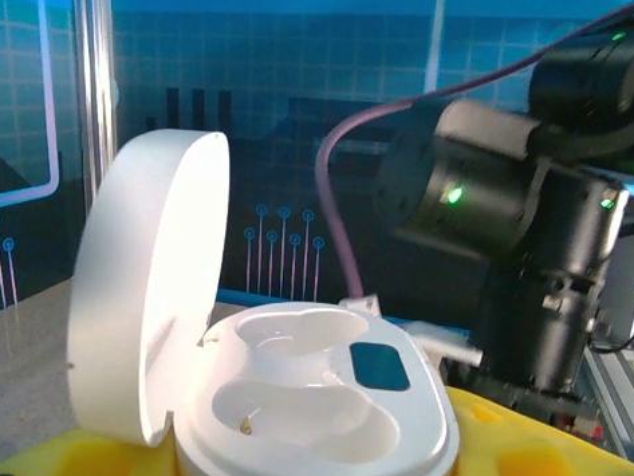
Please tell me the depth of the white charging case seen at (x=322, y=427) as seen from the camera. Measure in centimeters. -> 7.9
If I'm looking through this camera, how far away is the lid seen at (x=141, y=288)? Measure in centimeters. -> 6.5
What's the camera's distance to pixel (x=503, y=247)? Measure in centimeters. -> 24.7
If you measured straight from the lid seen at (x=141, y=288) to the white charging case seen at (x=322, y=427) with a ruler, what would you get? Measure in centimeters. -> 3.5
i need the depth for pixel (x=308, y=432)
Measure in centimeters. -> 7.9
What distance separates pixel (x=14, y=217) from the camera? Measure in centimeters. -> 70.1
